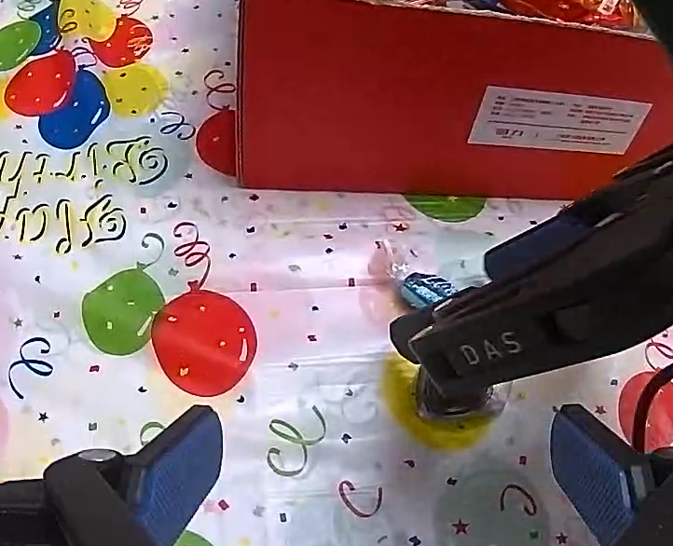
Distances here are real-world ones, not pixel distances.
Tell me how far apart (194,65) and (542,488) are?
0.28 meters

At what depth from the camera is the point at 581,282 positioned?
6.14 inches

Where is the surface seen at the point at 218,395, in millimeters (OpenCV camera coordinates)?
(-45, 46, 260)

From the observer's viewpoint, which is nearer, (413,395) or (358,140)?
(413,395)

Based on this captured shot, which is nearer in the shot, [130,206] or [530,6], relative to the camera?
[130,206]

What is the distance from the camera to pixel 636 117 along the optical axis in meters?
0.29

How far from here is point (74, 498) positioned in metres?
0.09

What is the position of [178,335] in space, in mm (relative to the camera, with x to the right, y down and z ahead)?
(-63, 25, 273)

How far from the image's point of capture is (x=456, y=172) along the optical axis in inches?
12.61

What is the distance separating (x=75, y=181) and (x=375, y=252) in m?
0.15

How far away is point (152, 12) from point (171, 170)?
0.14 metres

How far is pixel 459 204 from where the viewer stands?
1.089ft

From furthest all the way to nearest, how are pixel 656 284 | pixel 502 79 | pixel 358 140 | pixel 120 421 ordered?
pixel 358 140 → pixel 502 79 → pixel 120 421 → pixel 656 284

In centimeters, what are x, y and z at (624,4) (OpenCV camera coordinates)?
(16.0, -15.2, 34.9)

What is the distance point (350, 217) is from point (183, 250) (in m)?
0.08

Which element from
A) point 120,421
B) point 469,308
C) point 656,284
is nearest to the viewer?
point 656,284

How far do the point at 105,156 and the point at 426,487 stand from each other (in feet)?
0.70

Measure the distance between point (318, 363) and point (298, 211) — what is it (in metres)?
0.08

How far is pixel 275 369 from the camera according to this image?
270 millimetres

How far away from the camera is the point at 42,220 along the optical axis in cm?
30.0

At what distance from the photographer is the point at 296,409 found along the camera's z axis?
260mm

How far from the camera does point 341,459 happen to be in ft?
0.82
